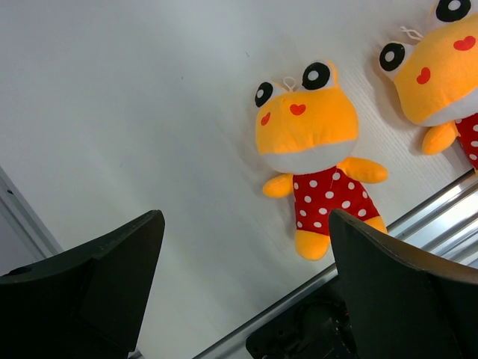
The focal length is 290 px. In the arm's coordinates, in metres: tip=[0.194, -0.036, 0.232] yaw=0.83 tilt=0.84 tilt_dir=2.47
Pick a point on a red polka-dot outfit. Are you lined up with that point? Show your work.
Red polka-dot outfit: at (324, 191)
Spot straight below the gripper: (260, 191)
Error right in the image ≈ 0.067 m
Error up in the image ≈ 0.004 m
Image right, in the arm's axes = (cos(yaw), sin(yaw)) = (cos(0.83), sin(0.83)) = (0.675, 0.738)
Image up, in the arm's axes = (-sin(yaw), cos(yaw)) = (-0.738, 0.675)
Move = error right * image right + error up * image up = 0.067 * (0.675, 0.738) + 0.004 * (-0.738, 0.675) = (0.042, 0.052) m
New position = tip + move = (0.194, -0.036) + (0.042, 0.052) = (0.236, 0.016) m
Length of the move = sqrt(0.042^2 + 0.052^2) = 0.067 m
Lined up (within 0.02 m)? 0.067 >= 0.02, so no
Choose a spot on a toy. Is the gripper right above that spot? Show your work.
Toy: at (306, 126)
Spot straight below the gripper: (260, 191)
Error right in the image ≈ 0.045 m
Error up in the image ≈ 0.066 m
Image right, in the arm's axes = (cos(yaw), sin(yaw)) = (cos(0.83), sin(0.83)) = (0.675, 0.738)
Image up, in the arm's axes = (-sin(yaw), cos(yaw)) = (-0.738, 0.675)
Move = error right * image right + error up * image up = 0.045 * (0.675, 0.738) + 0.066 * (-0.738, 0.675) = (-0.018, 0.078) m
New position = tip + move = (0.194, -0.036) + (-0.018, 0.078) = (0.176, 0.042) m
Length of the move = sqrt((-0.018)^2 + 0.078^2) = 0.080 m
Lined up (within 0.02 m)? 0.080 >= 0.02, so no
